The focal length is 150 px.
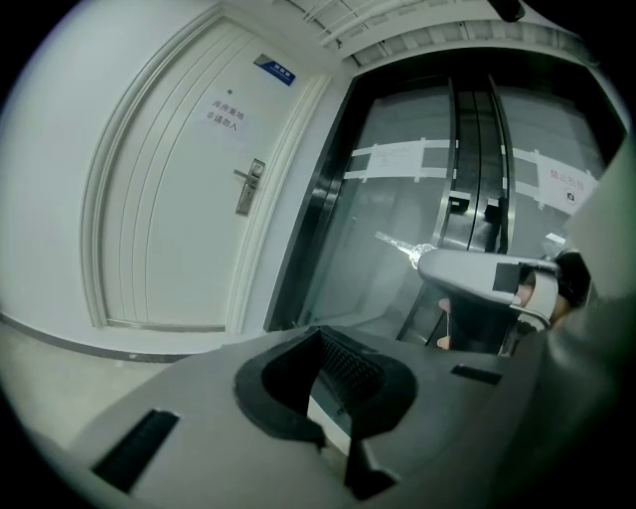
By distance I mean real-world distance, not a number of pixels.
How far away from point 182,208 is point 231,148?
41.0 cm

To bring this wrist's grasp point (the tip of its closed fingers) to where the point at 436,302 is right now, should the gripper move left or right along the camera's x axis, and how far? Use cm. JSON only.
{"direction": "right", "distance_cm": 44.1}

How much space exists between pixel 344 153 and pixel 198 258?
1177 millimetres

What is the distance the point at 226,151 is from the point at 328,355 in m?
0.97

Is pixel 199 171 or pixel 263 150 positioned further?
pixel 263 150

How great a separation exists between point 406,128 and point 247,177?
3.145 feet

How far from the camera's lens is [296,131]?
0.78 meters

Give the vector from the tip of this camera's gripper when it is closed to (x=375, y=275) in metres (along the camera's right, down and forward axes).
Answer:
(0.268, 0.053, 0.596)

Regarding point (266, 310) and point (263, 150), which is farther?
point (266, 310)

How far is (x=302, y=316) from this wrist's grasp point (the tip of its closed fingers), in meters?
1.01

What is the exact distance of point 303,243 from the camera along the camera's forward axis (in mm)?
1017

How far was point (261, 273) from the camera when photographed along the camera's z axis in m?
0.97

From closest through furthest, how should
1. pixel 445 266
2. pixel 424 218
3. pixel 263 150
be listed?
pixel 445 266, pixel 424 218, pixel 263 150

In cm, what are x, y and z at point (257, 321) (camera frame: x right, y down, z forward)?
(-47.3, 52.3, 105.8)

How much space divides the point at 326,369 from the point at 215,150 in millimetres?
977

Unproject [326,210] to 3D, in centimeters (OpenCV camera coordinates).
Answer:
(5.1, -30.0, 99.4)

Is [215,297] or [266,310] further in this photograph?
[266,310]

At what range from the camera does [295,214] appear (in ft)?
3.30

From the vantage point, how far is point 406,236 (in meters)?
0.62

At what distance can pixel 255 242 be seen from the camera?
2.862 ft

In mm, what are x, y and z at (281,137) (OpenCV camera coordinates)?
(-229, -721, 774)

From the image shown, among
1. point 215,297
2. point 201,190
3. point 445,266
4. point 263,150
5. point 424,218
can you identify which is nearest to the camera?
point 445,266

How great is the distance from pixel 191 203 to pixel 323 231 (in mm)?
792

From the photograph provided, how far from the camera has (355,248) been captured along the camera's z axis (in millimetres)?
813

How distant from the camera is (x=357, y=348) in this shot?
7.3 cm

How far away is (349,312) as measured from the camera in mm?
772

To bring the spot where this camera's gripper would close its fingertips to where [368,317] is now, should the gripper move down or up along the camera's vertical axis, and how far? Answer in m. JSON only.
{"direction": "down", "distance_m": 0.261}
